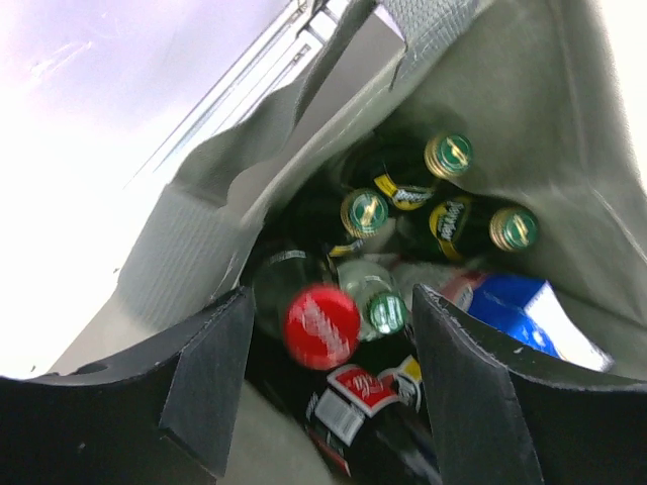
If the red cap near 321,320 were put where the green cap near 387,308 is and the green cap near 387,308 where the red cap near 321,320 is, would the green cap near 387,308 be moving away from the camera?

No

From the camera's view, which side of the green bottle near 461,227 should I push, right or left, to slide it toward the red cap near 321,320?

Right

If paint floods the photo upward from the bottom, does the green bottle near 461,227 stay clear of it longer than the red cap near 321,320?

Yes

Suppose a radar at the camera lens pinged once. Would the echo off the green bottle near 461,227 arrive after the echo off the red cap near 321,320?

Yes

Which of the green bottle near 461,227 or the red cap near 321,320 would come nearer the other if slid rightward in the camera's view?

The red cap

